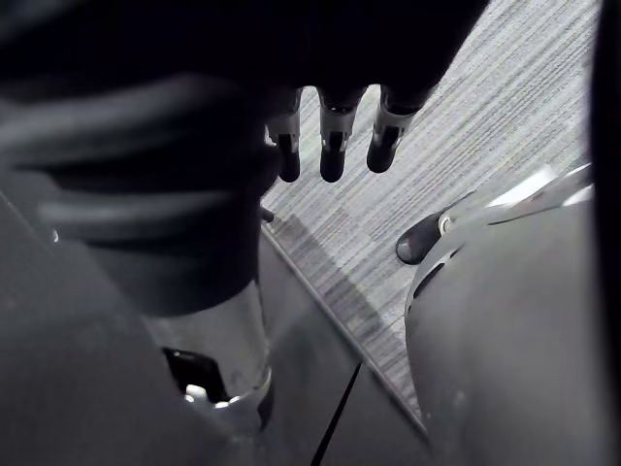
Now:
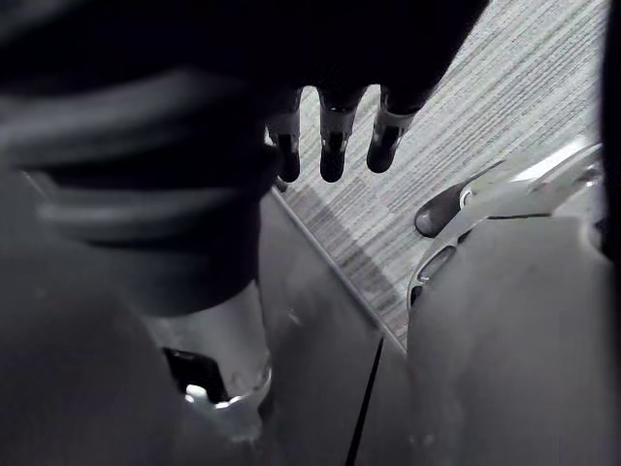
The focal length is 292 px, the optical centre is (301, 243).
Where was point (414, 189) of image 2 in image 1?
[394, 219]
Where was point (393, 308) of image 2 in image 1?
[377, 335]
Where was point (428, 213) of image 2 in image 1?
[407, 241]
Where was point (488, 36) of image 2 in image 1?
[455, 81]
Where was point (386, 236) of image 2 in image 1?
[369, 263]
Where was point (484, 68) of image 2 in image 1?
[453, 109]
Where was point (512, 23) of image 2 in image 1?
[476, 70]
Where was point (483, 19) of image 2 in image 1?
[450, 67]
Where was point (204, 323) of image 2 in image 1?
on the gripper
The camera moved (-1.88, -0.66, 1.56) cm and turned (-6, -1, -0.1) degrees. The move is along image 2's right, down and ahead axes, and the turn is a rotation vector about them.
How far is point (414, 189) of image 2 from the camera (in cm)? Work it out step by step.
Match in image 1: (394, 219)
Lens distortion: small
Without the rotation = (394, 219) rotated by (6, 1, 0.1) degrees = (401, 188)
Disparity in x = 401 - 414 = -13 px
Pixels from centre = 401 - 301 = 100 px
Depth = (focal length × move right - pixels from centre × move ahead) / disparity = (292 × (-1.88) - 100 × 1.56) / (-13) = (-548.96 - 156) / (-13) = -704.96 / (-13) = 54.2 cm
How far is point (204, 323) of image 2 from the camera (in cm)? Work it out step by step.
Match in image 1: it moves with the camera, so can't triangulate
Estimated depth ≈ 6.9 cm
